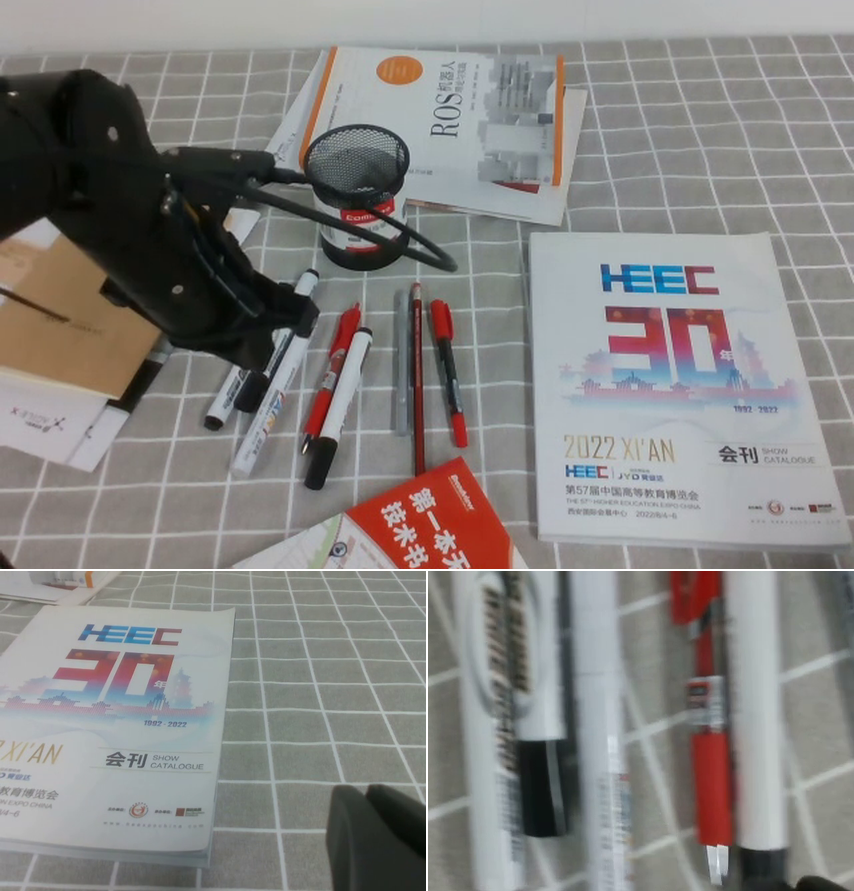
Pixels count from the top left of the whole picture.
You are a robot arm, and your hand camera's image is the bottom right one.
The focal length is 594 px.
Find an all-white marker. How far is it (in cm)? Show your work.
Pixel: (607, 830)
Edges: (580, 769), (627, 767)
Size in pixels = √((627 − 580)² + (769 − 767)²) = 47 px
Actual size ≈ 1.5 cm
Depth = focal length × actual size ÷ size in pixels = 594 × 1.5 ÷ 47 = 19.0 cm
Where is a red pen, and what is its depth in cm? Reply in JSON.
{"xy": [708, 732], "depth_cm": 19.9}
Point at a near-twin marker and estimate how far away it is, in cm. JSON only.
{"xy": [543, 702], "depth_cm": 18.4}
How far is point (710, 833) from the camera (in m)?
0.206
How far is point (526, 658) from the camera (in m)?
0.182
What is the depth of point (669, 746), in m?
0.208
